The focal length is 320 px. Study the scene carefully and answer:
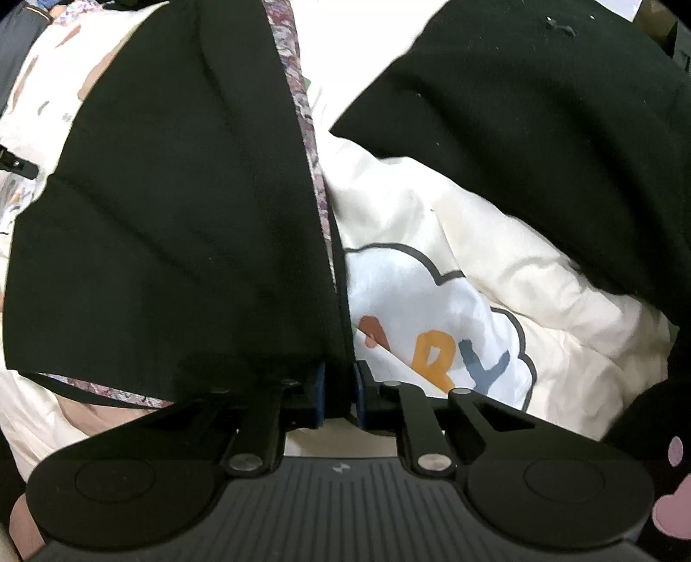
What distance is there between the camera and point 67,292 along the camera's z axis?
0.539ft

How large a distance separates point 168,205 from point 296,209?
82mm

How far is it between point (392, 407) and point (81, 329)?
0.205m

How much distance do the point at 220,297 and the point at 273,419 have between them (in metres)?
0.102

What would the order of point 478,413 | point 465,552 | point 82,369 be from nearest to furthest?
point 465,552 < point 478,413 < point 82,369

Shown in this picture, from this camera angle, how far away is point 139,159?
16.9 centimetres

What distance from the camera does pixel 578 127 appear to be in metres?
0.119

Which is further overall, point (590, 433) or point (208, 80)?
point (208, 80)

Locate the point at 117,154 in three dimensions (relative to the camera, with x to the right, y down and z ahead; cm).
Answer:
(-16.0, -10.0, 17.0)

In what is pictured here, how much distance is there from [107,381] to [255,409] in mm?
154

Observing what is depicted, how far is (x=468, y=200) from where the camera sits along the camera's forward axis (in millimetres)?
165

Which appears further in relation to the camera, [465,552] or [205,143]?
[205,143]

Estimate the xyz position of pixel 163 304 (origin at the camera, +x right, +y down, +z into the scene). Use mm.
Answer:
(-102, 6, 162)

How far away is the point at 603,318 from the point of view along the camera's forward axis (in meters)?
0.148

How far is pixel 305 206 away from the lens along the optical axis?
15.7 centimetres

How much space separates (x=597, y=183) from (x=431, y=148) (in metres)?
0.099

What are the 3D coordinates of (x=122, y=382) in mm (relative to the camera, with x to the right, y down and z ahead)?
(-136, 55, 159)

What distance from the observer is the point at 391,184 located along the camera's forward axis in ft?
0.555

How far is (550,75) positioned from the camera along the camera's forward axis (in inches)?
4.71

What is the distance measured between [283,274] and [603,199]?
0.175m

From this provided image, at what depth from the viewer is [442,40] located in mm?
162

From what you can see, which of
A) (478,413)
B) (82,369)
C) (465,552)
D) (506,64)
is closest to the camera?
(465,552)

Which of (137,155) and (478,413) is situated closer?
(478,413)
